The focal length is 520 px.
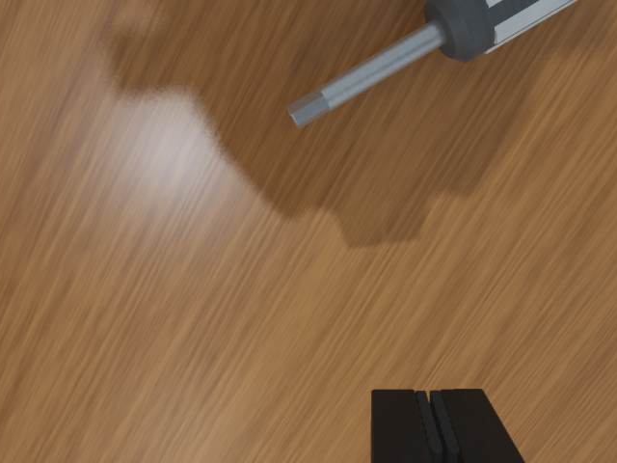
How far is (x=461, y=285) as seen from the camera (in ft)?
0.61

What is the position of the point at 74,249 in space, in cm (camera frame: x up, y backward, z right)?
(-0.5, -15.9, -6.9)

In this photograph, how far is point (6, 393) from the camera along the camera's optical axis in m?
0.17

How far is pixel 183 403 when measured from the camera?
0.19 metres

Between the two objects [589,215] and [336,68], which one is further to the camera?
[589,215]

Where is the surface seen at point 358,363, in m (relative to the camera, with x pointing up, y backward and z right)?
(-0.049, -0.193, 0.018)

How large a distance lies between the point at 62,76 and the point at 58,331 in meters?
0.08

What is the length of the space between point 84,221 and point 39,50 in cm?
4.7

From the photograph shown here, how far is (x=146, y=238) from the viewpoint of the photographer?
16.2cm

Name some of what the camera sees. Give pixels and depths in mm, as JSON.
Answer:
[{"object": "screwdriver", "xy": [443, 30], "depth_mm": 137}]

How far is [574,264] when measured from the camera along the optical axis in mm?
193

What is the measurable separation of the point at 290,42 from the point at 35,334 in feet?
0.39

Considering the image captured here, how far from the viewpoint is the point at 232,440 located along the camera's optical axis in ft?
0.64

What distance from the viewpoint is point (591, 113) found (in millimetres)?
170

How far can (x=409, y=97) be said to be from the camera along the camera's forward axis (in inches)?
6.24

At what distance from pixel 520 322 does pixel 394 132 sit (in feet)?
0.31

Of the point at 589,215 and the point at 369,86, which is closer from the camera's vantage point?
the point at 369,86
